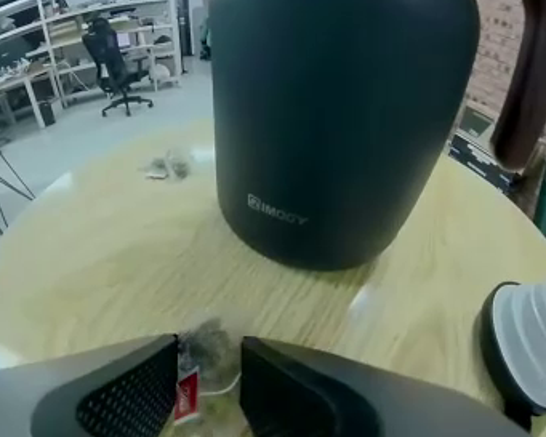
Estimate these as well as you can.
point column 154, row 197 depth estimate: 19.3cm.
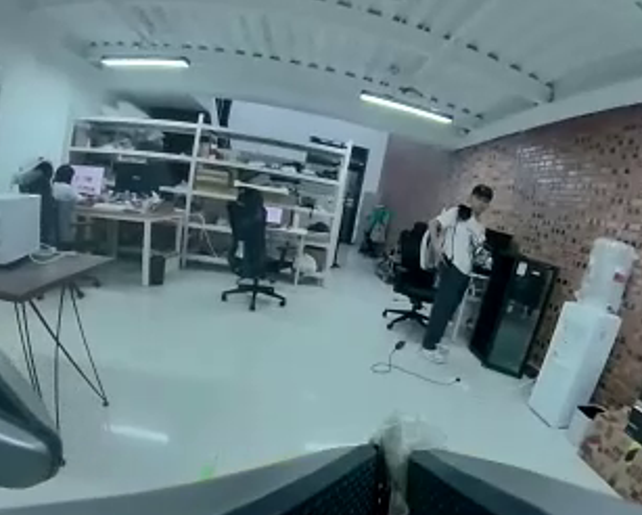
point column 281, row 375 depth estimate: 199.6cm.
